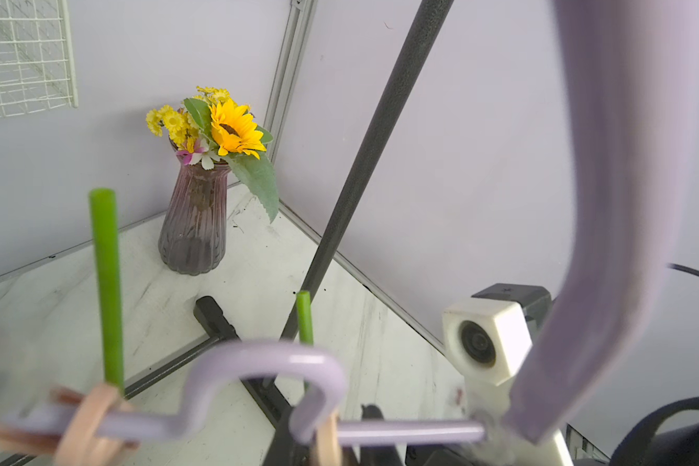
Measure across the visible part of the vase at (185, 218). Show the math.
True size ≈ 8.9 cm
Edge pixels: (164, 217), (226, 220)
Apparent size = √((226 − 164)² + (220 − 217)²) = 62 px
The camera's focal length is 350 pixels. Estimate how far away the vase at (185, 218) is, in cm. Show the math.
Distance = focal length × true size ÷ apparent size = 350 × 8.9 ÷ 62 = 50.2 cm
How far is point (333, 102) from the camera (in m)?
0.670
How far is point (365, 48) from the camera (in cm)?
59.5
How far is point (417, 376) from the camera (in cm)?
59.6
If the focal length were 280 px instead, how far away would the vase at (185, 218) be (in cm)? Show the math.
Distance = focal length × true size ÷ apparent size = 280 × 8.9 ÷ 62 = 40.2 cm
